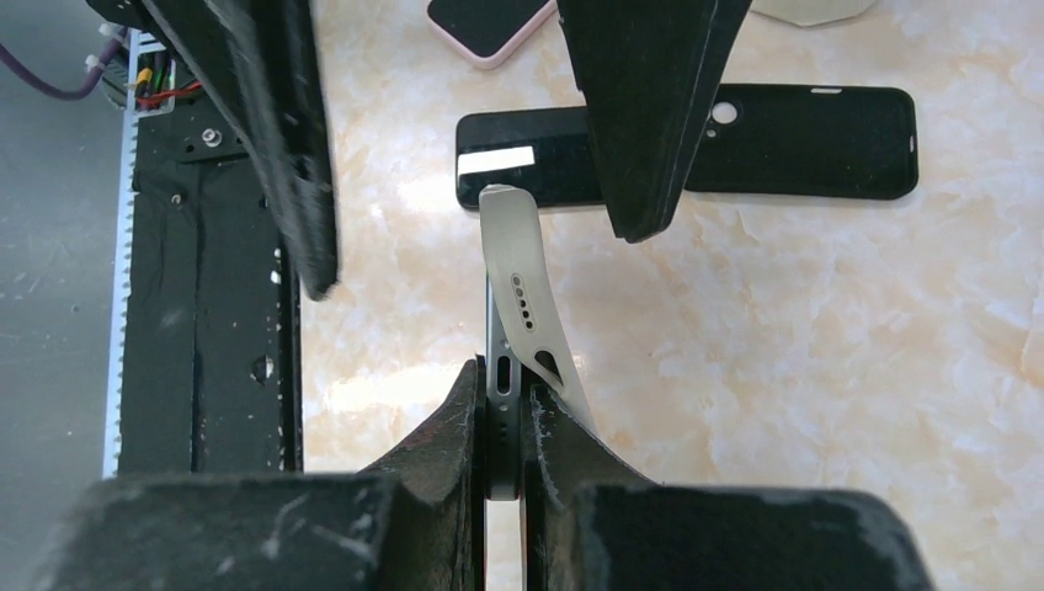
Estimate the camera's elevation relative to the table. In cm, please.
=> 34.6 centimeters
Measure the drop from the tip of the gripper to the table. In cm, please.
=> 19.8 centimeters
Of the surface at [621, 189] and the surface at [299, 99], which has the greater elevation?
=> The surface at [299, 99]
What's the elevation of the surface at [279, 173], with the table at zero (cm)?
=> 28.3 centimeters
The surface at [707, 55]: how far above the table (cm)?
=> 26.0 centimeters
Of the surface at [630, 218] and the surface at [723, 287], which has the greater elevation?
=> The surface at [630, 218]
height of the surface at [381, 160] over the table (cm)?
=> 0.0 centimeters
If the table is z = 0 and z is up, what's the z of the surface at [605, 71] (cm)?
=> 24.5 centimeters
